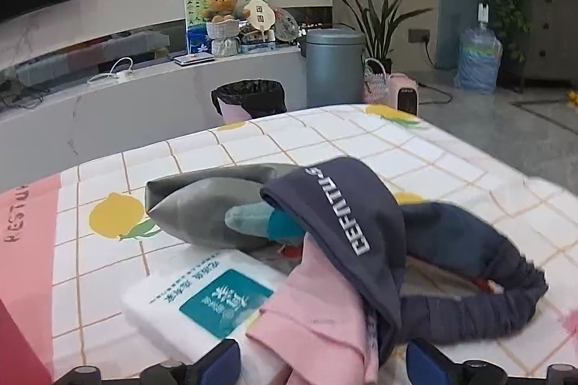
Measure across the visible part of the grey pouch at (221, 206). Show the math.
Physical span ~ 4.5 cm
Edges: (219, 167), (224, 248)
Span in the image = sqrt((224 - 219)**2 + (248 - 167)**2) = 81 px
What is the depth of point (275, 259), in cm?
21.1
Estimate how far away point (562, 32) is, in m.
2.102
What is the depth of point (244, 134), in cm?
38.7
